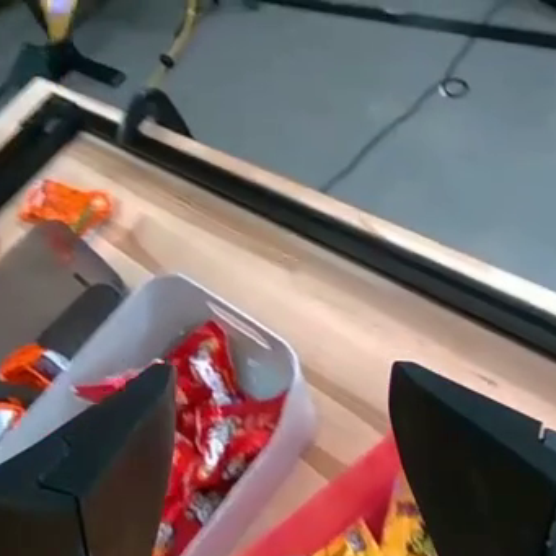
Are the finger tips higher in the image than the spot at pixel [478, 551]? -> Yes.
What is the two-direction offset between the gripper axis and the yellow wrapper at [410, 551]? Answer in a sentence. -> Aligning the claw with the yellow wrapper at [410, 551] in gripper coordinates takes 8.1 cm to the right and 17.5 cm down.
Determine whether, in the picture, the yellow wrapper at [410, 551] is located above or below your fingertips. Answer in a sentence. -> In the picture, the yellow wrapper at [410, 551] is below the fingertips.
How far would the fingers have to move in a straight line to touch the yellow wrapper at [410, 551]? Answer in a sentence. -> From the end effector fingertips to the yellow wrapper at [410, 551] it is 22.8 cm.
